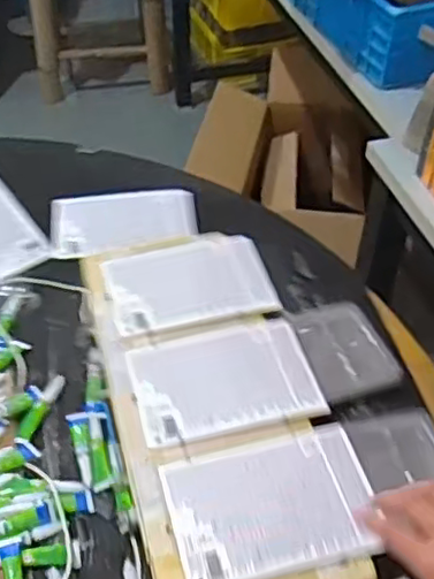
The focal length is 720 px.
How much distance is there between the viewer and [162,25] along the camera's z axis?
2419 mm

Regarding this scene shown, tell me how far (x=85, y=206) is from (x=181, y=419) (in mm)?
375

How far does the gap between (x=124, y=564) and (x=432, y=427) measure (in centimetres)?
31.0

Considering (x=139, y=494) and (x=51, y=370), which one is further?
(x=51, y=370)

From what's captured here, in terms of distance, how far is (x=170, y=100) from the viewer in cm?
257.3

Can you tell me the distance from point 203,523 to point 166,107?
2.170 metres

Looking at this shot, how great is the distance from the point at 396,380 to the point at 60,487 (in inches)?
13.25

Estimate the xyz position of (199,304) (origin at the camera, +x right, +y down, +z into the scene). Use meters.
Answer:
(-0.018, 0.016, 0.747)

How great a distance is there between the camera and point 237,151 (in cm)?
160.0

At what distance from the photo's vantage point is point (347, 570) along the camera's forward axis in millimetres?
549

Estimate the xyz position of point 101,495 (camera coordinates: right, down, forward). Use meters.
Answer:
(-0.102, 0.183, 0.621)

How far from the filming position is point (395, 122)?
3.734ft

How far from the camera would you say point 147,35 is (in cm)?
249.7

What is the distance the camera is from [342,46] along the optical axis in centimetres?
119.4

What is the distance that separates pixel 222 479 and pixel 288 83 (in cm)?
134.7

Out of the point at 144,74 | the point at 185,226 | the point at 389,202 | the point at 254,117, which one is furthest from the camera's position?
the point at 144,74

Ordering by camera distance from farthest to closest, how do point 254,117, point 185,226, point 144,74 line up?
point 144,74, point 254,117, point 185,226

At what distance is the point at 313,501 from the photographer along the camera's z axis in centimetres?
58.5

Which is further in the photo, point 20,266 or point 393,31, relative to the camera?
point 393,31

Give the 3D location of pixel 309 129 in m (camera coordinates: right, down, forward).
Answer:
(0.224, -0.389, 1.788)

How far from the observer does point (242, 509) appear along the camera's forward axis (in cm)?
57.8

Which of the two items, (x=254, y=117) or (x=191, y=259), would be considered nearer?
(x=191, y=259)

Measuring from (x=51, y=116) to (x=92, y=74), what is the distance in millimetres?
262
